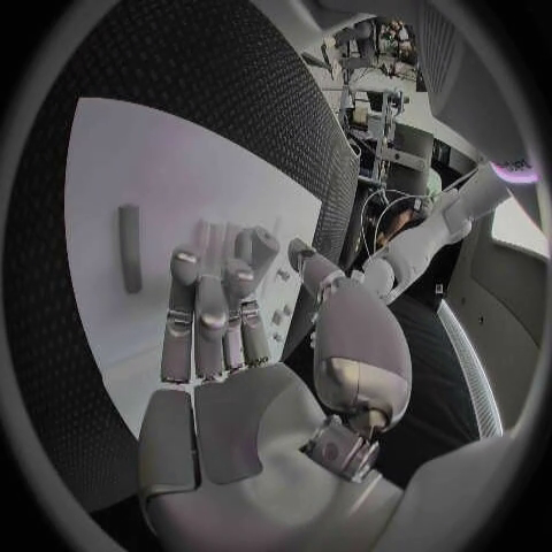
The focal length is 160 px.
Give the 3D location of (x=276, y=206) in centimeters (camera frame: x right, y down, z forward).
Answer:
(0.4, -7.5, 20.7)

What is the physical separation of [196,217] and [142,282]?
63 millimetres

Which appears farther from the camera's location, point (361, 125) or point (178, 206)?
point (361, 125)

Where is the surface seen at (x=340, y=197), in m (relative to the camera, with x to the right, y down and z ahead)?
(0.214, -0.196, 0.445)

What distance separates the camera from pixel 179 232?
0.386 feet

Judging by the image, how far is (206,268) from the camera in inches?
5.79

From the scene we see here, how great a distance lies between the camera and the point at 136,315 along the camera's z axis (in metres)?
0.102

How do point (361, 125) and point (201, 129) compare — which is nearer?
point (201, 129)

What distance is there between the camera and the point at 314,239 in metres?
0.366

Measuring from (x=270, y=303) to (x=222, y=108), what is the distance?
238mm

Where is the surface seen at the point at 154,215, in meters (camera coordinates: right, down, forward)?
(-0.091, -0.036, 0.096)

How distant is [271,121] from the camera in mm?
154

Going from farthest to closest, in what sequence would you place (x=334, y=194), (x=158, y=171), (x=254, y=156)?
(x=334, y=194), (x=254, y=156), (x=158, y=171)

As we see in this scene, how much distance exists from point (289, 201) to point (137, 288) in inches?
8.26

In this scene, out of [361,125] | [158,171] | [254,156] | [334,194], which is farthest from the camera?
[361,125]

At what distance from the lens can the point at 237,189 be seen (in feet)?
0.493

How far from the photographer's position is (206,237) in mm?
140

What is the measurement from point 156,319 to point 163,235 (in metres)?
0.063

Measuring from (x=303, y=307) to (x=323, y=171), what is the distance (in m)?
0.311

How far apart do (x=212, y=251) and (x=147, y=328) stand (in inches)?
3.45

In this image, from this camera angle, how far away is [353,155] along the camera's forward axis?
0.438 metres

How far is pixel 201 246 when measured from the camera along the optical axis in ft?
0.455

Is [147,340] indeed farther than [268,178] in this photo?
No
